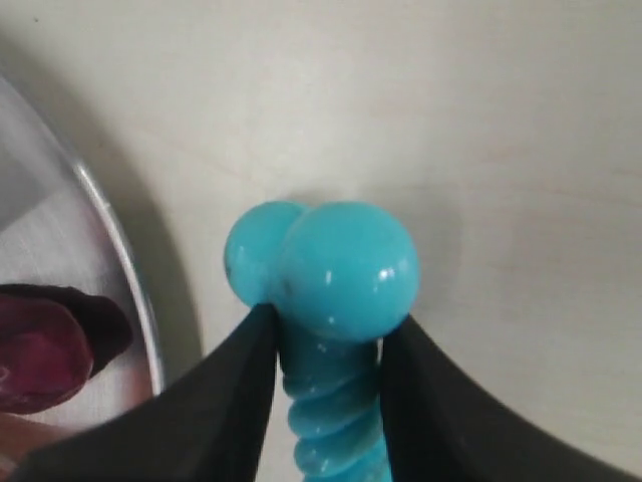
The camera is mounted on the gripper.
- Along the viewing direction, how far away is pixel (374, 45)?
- 13.3 cm
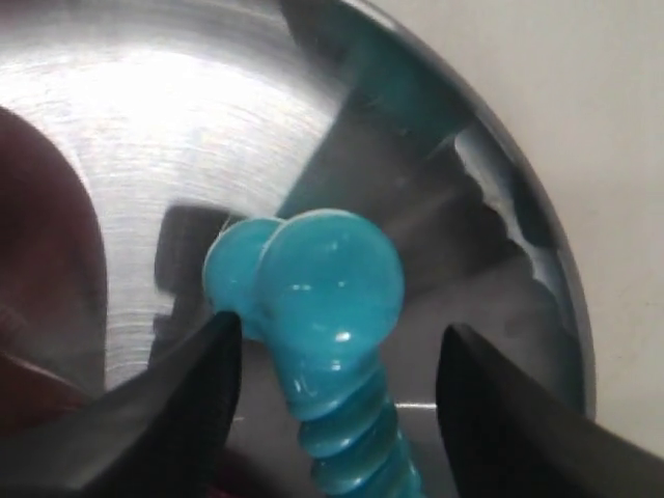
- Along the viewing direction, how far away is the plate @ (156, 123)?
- 13.2 cm
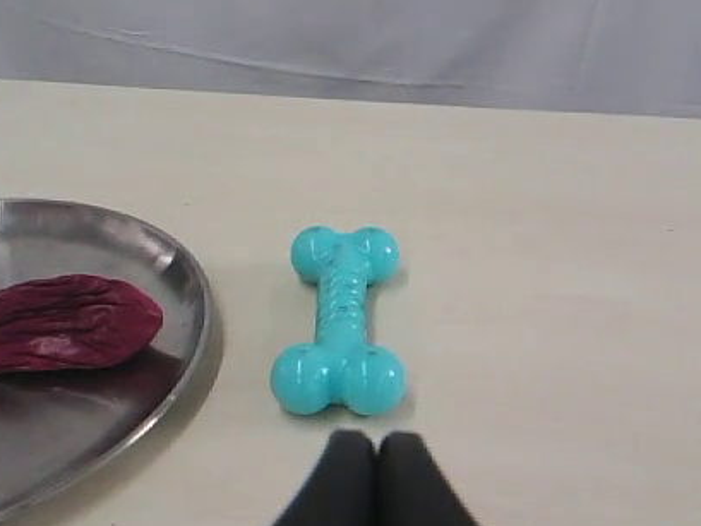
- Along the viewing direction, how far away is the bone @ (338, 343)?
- 38.7 cm
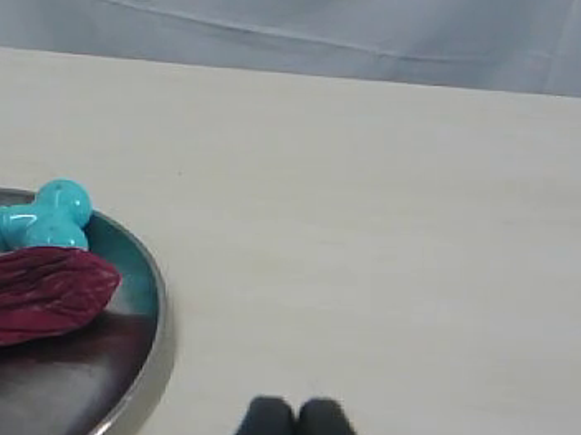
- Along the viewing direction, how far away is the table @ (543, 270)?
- 46.2 cm
